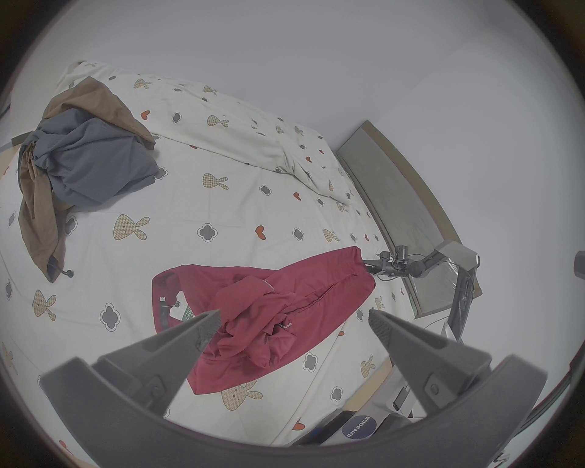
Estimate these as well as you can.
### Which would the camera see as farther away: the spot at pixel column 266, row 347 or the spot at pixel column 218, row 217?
the spot at pixel column 218, row 217

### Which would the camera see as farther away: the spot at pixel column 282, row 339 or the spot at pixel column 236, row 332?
the spot at pixel column 282, row 339

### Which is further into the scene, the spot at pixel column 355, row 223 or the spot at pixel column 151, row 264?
the spot at pixel column 355, row 223

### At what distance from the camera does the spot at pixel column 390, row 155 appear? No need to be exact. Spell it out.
nine hundred seventy-seven millimetres

